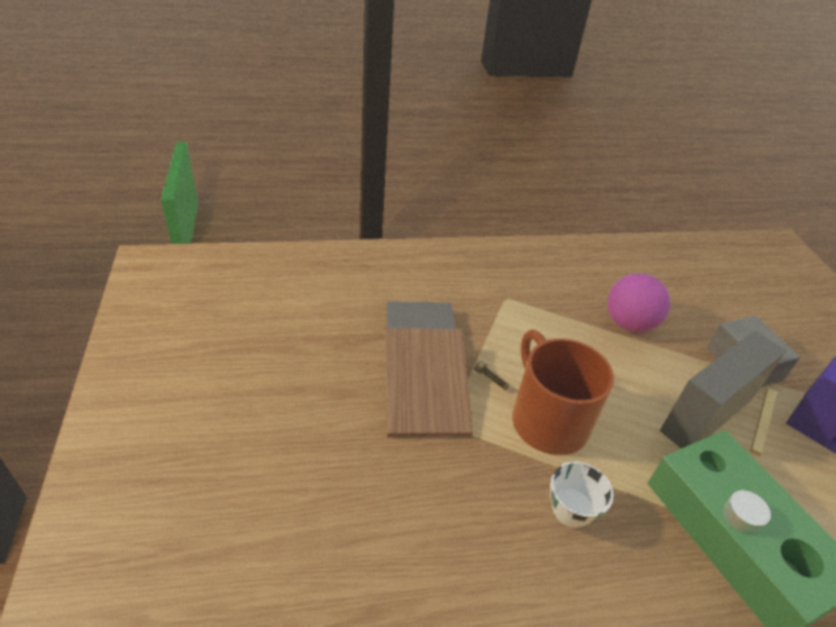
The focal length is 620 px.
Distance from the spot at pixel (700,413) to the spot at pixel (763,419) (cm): 11.1
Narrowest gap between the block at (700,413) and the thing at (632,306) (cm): 8.0
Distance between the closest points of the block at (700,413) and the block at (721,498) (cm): 0.8
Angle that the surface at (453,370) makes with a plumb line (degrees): 77
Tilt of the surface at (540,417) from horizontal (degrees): 90
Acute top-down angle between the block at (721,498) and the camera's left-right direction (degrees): 64
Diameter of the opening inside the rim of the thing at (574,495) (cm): 4.8
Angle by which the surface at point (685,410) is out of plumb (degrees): 0
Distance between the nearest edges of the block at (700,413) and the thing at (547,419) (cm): 6.8
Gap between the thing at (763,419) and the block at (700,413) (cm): 1.1
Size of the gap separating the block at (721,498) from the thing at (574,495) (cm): 5.5
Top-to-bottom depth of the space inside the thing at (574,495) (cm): 3.0
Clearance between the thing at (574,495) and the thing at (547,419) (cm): 3.0
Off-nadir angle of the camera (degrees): 47
